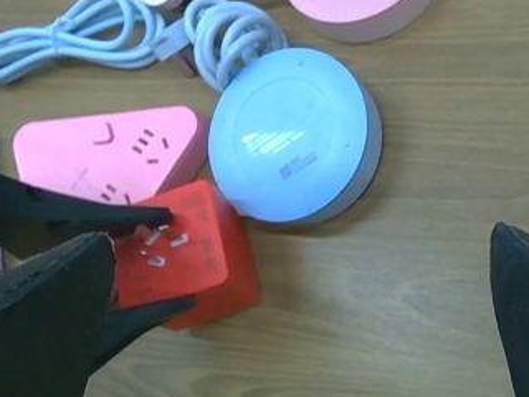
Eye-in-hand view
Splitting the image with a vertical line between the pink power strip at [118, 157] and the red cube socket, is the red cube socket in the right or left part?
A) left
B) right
B) right
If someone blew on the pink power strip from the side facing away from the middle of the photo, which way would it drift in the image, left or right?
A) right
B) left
A) right
